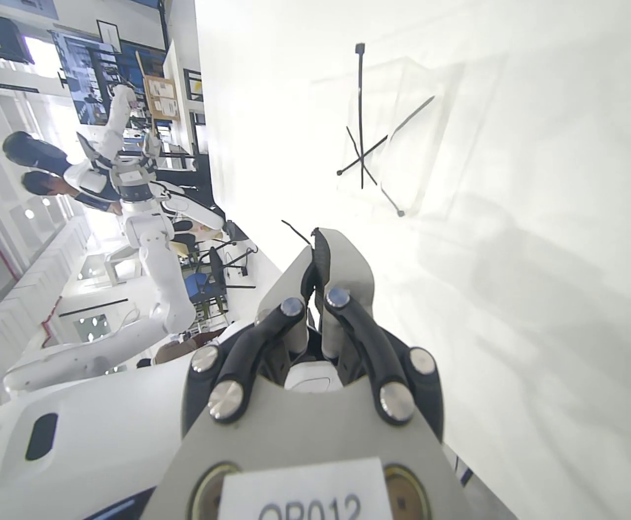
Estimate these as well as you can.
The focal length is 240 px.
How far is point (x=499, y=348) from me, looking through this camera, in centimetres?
I'd say 14 centimetres.
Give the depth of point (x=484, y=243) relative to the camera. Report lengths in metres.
Approximately 0.13 metres.
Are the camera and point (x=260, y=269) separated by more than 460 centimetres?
no
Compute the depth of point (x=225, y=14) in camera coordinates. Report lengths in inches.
Around 16 inches.
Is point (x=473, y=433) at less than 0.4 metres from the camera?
yes
